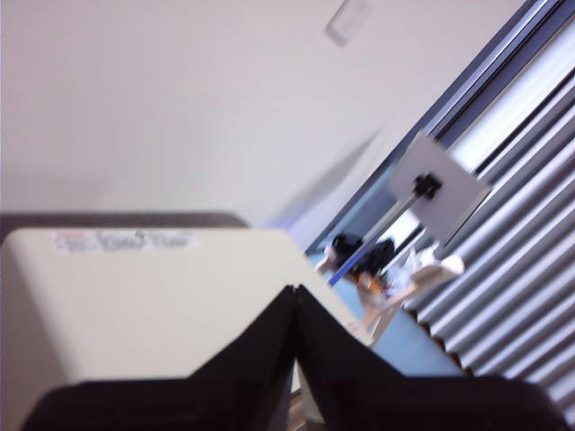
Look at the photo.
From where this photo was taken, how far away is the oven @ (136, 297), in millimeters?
353mm

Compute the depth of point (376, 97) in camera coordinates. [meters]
1.007m

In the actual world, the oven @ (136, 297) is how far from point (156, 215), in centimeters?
45.5cm

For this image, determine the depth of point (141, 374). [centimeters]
29.9cm

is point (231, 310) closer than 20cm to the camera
no

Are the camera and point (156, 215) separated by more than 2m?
no

